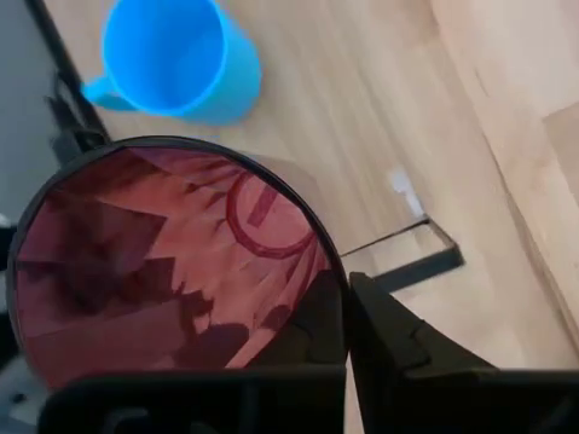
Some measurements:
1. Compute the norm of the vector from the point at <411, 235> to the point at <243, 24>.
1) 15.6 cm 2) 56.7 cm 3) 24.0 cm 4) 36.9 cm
3) 24.0 cm
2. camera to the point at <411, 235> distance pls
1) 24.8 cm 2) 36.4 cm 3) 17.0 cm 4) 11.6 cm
2) 36.4 cm
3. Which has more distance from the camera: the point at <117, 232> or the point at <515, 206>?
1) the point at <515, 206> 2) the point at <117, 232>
1) the point at <515, 206>
